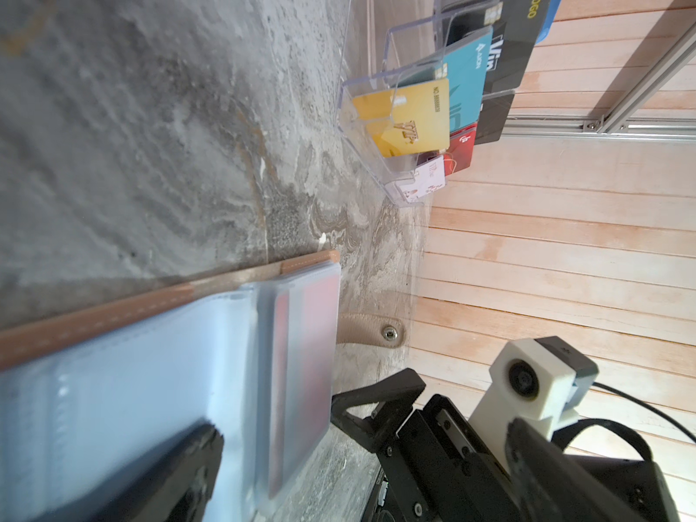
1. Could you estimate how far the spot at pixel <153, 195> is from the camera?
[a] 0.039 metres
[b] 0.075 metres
[b] 0.075 metres
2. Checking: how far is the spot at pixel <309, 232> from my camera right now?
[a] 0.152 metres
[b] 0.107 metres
[a] 0.152 metres
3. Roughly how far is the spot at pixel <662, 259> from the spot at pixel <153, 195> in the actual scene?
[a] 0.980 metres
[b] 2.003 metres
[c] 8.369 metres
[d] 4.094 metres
[a] 0.980 metres
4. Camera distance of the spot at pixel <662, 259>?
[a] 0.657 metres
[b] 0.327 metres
[a] 0.657 metres
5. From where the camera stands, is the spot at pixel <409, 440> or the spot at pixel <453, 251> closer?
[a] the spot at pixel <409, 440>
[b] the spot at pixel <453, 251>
[a] the spot at pixel <409, 440>
